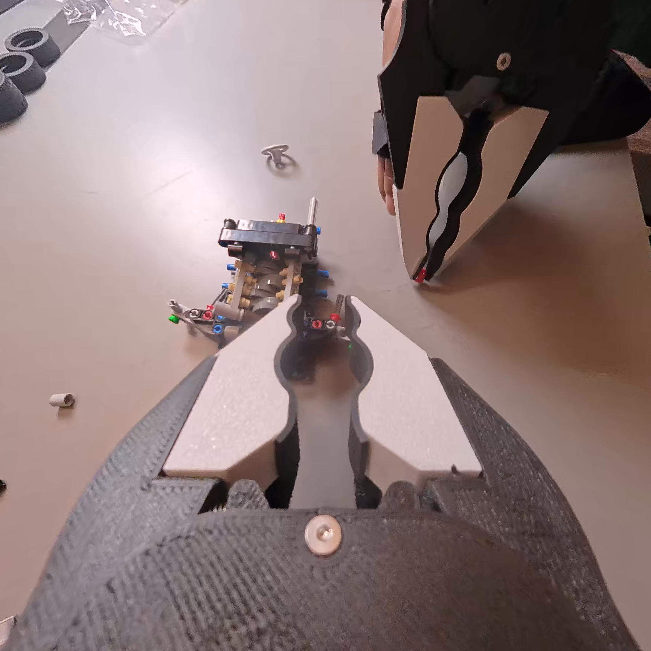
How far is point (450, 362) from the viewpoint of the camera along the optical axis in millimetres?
195

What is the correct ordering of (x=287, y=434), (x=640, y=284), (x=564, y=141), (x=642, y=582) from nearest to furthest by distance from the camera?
(x=287, y=434) < (x=642, y=582) < (x=640, y=284) < (x=564, y=141)

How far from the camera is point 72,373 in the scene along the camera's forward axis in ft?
0.62

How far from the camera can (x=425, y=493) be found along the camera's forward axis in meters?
0.06

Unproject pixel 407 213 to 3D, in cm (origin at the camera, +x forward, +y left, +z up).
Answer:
(17.2, -4.7, 6.3)

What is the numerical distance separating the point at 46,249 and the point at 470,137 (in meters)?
0.30

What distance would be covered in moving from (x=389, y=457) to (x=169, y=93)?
0.39 meters

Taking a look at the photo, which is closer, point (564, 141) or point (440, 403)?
point (440, 403)

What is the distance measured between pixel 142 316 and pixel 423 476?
0.21 m

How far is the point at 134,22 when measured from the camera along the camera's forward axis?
1.121ft

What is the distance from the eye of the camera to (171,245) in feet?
0.75

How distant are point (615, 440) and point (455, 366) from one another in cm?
9.6

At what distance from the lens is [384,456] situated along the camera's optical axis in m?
0.07

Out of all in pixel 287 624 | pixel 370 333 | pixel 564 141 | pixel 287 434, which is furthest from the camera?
pixel 564 141

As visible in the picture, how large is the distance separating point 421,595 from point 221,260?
0.22 meters

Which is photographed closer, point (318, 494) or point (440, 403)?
point (440, 403)

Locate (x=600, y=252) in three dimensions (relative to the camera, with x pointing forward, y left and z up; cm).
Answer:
(22.8, -20.8, 5.5)

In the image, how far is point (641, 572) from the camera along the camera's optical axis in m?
0.15

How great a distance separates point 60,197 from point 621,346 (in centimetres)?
42.9

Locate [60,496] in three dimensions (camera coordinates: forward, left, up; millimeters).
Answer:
(163, 142, -92)

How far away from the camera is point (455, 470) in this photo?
2.51 inches

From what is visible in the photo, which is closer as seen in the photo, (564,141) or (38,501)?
(38,501)

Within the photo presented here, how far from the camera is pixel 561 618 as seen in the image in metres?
0.04
